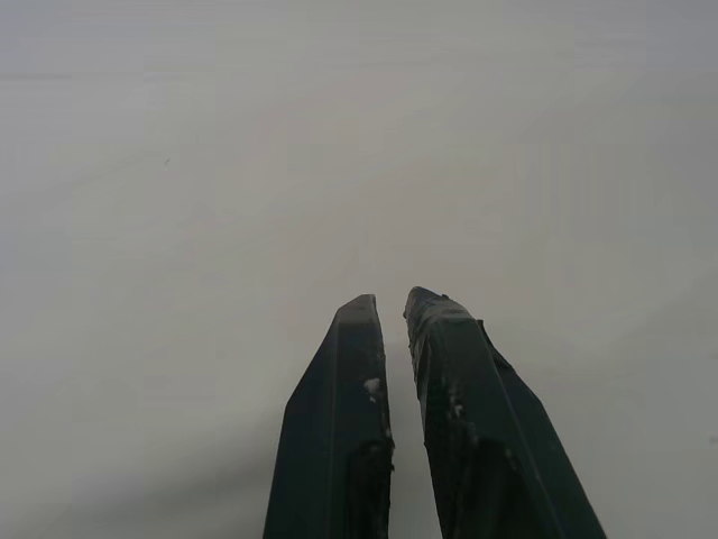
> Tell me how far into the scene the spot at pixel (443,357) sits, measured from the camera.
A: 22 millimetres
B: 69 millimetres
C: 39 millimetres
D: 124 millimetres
B
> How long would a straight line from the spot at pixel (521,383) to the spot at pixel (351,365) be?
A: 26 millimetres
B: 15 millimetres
A
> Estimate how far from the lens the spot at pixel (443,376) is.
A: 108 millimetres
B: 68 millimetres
B
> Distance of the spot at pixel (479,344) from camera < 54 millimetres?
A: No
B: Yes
A
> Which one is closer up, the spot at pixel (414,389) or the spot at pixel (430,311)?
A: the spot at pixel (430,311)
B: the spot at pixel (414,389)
A
